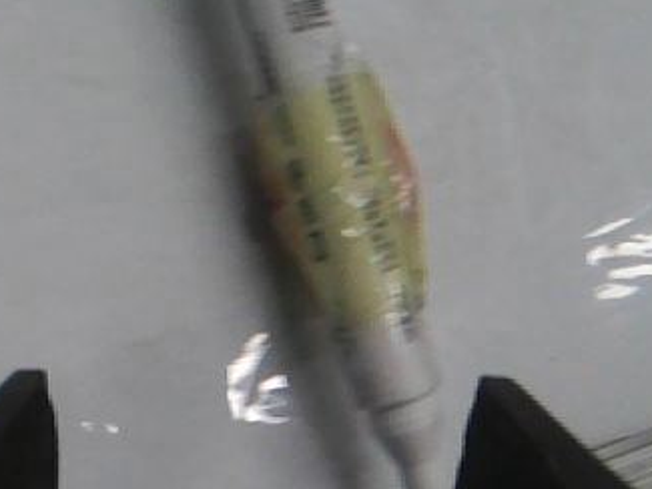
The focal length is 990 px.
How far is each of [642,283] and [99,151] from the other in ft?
0.391

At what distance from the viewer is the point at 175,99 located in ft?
0.608

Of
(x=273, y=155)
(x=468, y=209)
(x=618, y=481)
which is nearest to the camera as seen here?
(x=618, y=481)

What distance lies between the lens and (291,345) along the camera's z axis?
19.1 centimetres

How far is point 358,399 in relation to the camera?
174 mm

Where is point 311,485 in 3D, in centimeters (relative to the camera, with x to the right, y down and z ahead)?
(-0.3, 4.5, 19.2)

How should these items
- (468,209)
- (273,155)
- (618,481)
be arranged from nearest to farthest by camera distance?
(618,481)
(273,155)
(468,209)

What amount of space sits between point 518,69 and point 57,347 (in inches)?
4.38

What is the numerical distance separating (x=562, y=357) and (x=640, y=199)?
39 millimetres

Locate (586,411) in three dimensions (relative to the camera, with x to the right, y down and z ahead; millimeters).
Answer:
(54, 34, 213)

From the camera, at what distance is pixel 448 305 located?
204 millimetres

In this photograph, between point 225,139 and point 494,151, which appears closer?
point 225,139

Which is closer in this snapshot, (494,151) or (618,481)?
(618,481)

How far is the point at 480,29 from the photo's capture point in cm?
20.9

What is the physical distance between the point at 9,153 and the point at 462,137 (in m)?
0.091

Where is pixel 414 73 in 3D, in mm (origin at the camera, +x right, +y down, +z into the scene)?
(18, -35, 204)

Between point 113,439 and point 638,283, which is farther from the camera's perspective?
point 638,283

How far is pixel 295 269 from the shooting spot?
0.631ft

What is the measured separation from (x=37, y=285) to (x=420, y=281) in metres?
0.068

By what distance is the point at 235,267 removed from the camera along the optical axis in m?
0.188

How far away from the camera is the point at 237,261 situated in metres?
0.188

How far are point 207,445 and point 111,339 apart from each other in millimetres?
27

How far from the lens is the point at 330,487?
0.193 m
